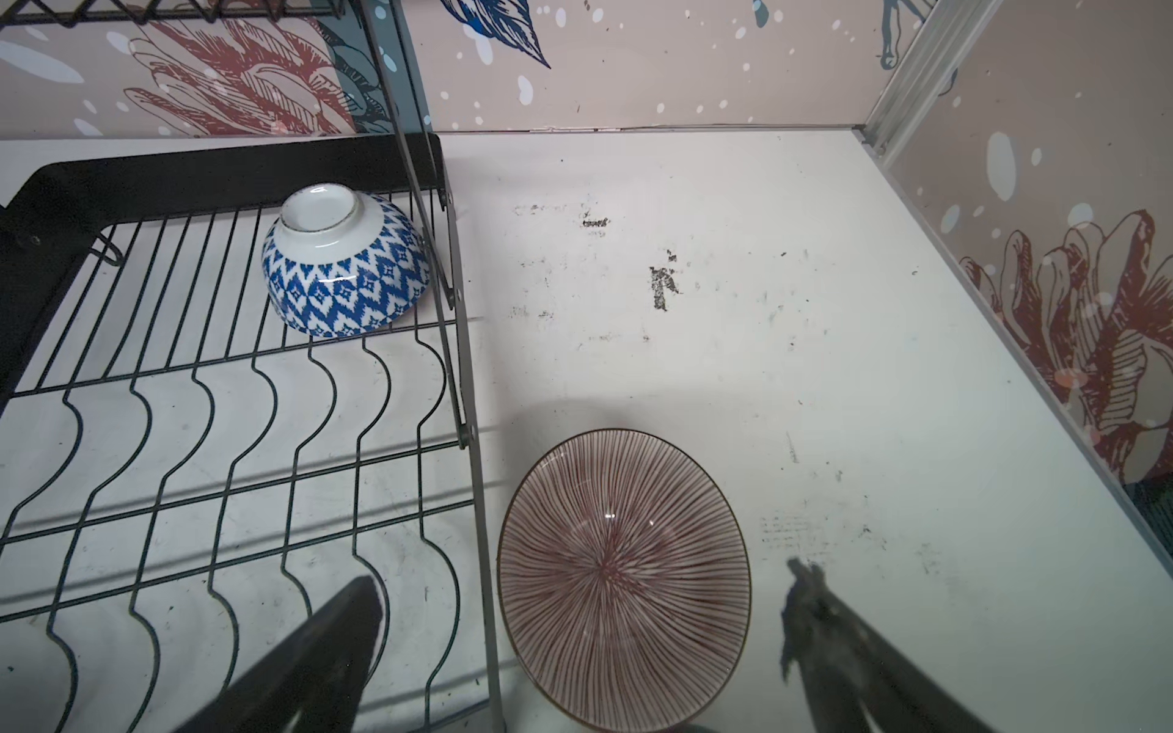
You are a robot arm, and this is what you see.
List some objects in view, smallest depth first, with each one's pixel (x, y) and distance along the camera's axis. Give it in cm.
- red striped bowl: [624, 577]; 22.0 cm
- blue and white bowl: [337, 260]; 26.5 cm

